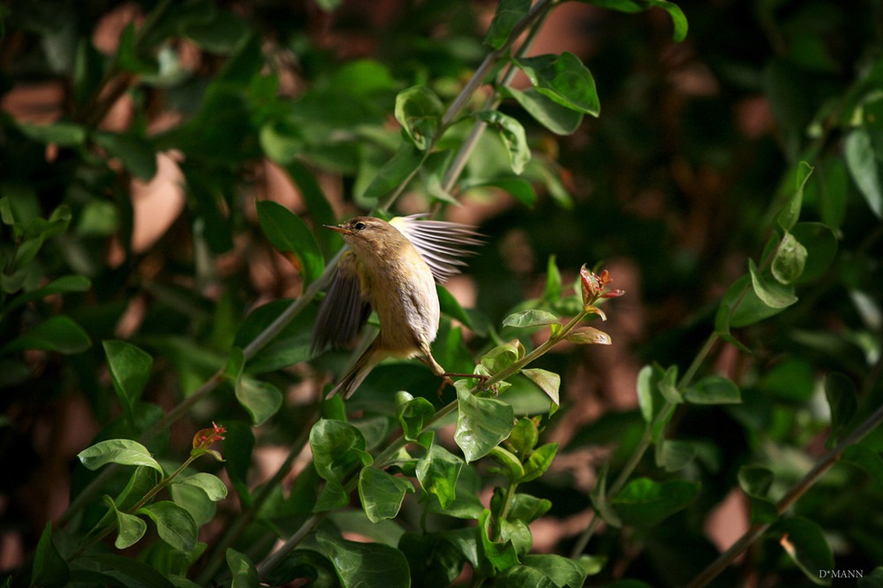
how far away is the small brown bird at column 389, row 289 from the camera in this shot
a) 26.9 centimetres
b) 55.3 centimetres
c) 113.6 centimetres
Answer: b) 55.3 centimetres
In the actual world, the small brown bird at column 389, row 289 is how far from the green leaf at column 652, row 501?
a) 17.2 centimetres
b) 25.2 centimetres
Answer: a) 17.2 centimetres
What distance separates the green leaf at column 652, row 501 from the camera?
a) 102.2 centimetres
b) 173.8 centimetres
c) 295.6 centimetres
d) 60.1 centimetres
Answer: d) 60.1 centimetres
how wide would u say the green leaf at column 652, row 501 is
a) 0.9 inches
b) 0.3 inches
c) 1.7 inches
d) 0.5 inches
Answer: a) 0.9 inches
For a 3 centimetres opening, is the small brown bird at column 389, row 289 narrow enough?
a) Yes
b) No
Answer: b) No
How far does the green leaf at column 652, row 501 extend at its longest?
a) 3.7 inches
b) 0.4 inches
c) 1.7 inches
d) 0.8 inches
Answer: c) 1.7 inches
